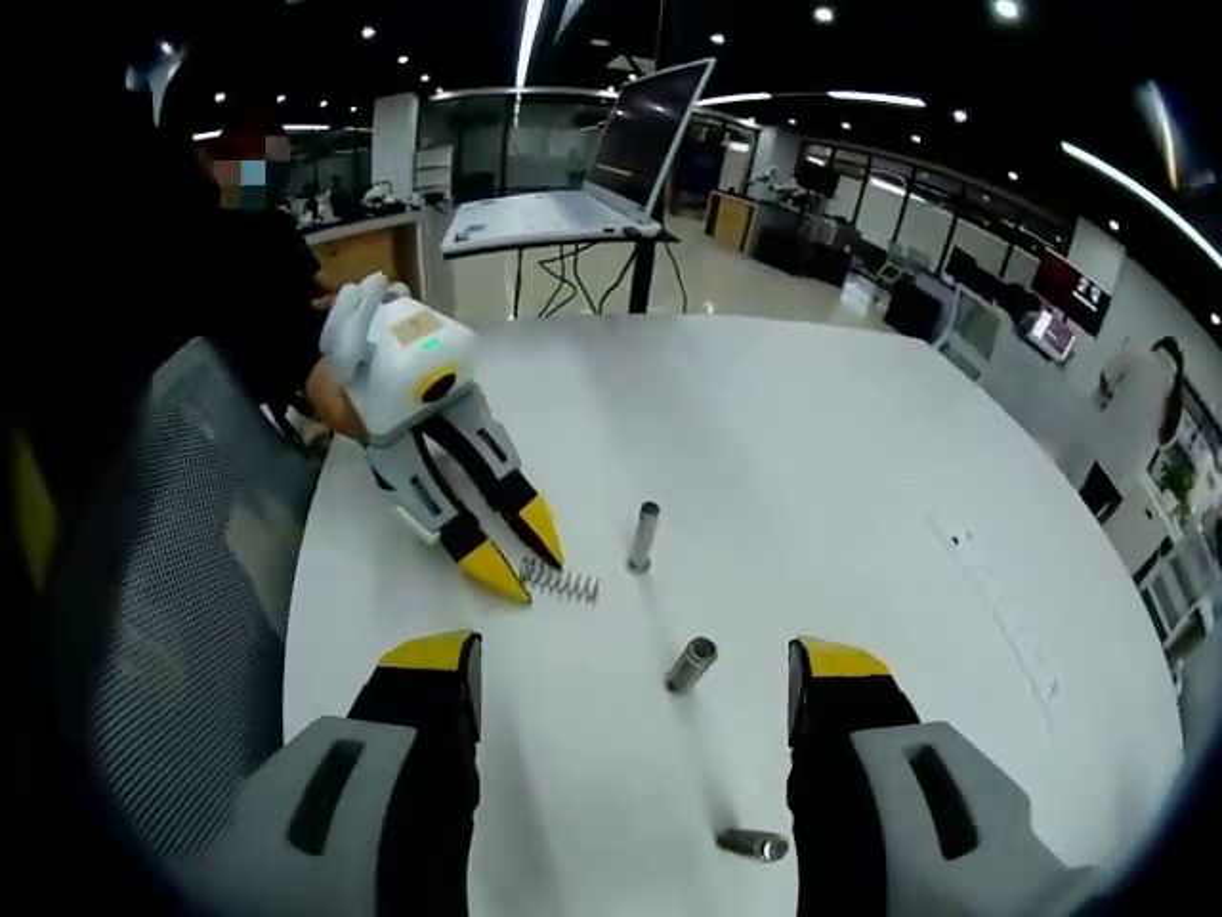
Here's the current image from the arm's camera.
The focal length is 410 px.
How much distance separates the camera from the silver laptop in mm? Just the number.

422

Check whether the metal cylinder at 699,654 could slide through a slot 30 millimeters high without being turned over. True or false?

false

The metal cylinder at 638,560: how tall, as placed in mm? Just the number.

58

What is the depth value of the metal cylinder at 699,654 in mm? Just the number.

181

